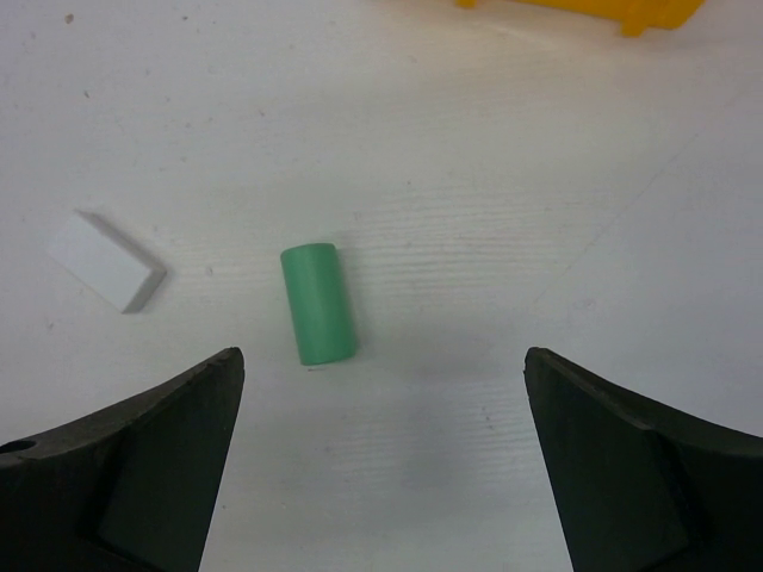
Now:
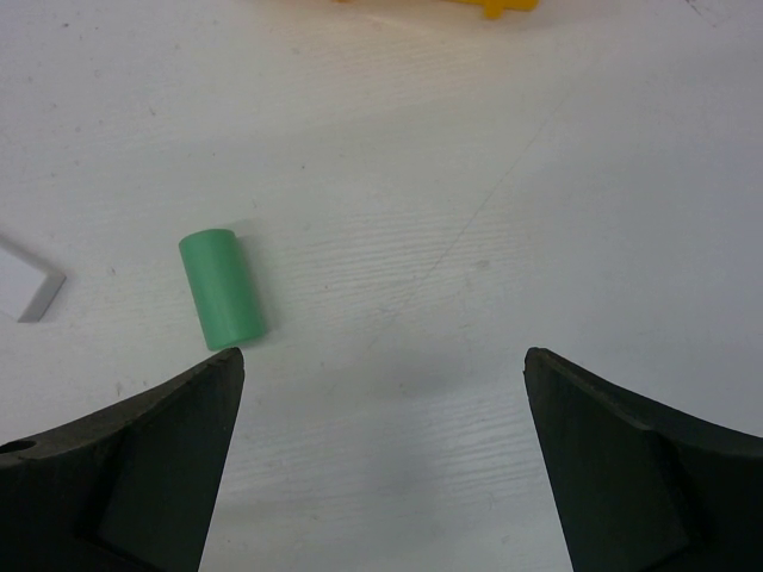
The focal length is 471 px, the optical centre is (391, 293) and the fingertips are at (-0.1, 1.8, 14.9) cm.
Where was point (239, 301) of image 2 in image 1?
[336, 319]
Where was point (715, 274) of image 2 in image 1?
out of view
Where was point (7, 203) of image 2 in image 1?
[117, 193]
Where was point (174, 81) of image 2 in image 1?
[286, 82]
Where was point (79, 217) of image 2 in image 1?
[182, 213]
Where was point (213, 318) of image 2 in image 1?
[308, 332]
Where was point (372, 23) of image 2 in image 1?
[497, 33]
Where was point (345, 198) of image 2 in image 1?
[449, 219]
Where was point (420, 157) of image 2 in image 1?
[533, 183]
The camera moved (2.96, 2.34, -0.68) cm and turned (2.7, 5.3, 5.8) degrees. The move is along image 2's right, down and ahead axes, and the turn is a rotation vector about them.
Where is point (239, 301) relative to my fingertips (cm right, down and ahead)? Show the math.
In image 1: (336, 319)
Lens distortion: small
Corrected for the turn = (336, 319) rotated by (-2.7, -5.3, -5.8) degrees = (295, 350)
Disparity in x = 295 - 239 = 56 px
Pixels from centre = 295 - 391 = -96 px
Depth = (focal length * move right - pixels from centre * move ahead) / disparity = (471 * 2.96 - (-96) * (-0.68)) / 56 = (1394.16 - 65.28) / 56 = 1328.88 / 56 = 23.7 cm
Right of the camera = (x - centre x) * depth / focal length = (239 - 391) * 23.7 / 471 = -7.6 cm
Down from the camera = (y - centre y) * depth / focal length = (301 - 293) * 23.7 / 471 = 0.4 cm
From the fingertips = (right, down, depth) - fingertips = (-7.6, 0.4, 23.7) - (-0.1, 1.8, 14.9) = (-7.5, -1.4, 8.8) cm
Between the fingers? no
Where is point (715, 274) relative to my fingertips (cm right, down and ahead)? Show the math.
In image 1: out of view, so can't triangulate
Estimated depth ~ 25.5 cm
Right of the camera ~ 17.9 cm
Down from the camera ~ -1.0 cm
From the fingertips = (right, down, depth) - fingertips = (17.9, -1.0, 25.5) - (-0.1, 1.8, 14.9) = (18.0, -2.8, 10.6) cm
Between the fingers? no
